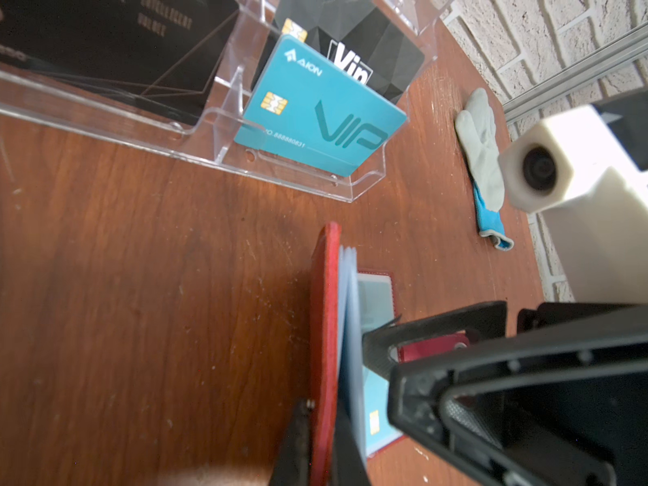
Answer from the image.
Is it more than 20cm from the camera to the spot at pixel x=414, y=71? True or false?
False.
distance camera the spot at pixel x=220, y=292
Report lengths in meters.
~0.12m.
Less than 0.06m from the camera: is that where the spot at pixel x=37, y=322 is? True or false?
False.
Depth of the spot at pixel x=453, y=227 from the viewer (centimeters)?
~32cm.
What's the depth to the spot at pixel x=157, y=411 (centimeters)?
~10cm.
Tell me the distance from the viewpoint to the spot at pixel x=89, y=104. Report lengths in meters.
~0.10m.
